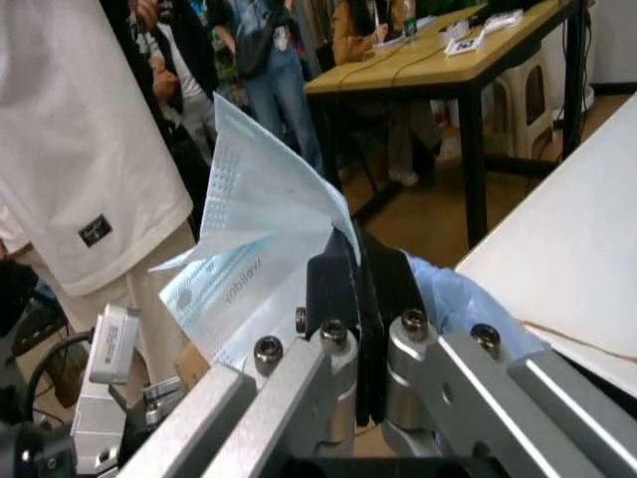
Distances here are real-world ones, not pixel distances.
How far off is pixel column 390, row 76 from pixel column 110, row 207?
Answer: 976 millimeters
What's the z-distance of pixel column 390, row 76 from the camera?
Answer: 1182 millimeters
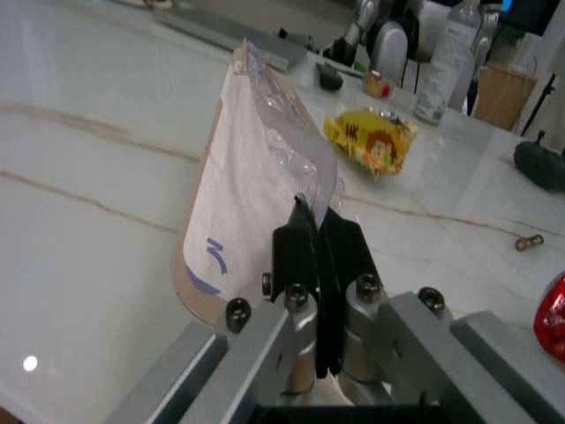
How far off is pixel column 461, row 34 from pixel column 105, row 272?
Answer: 592 millimeters
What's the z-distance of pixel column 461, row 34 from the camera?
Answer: 493 millimeters
